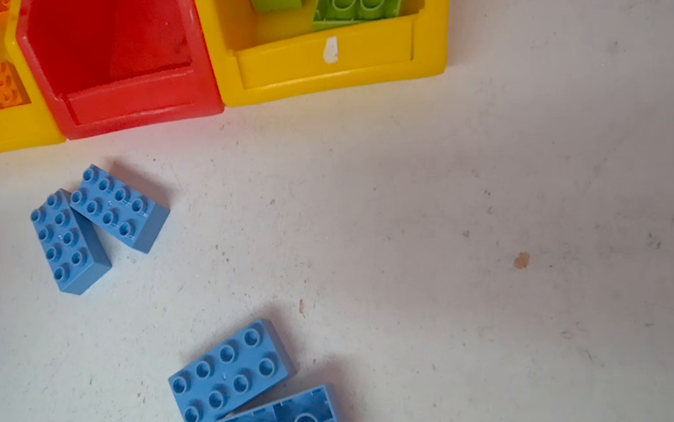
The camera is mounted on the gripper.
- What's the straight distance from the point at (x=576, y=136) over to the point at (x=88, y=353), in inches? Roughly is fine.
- 12 inches
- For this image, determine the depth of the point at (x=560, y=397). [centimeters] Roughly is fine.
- 22 centimeters
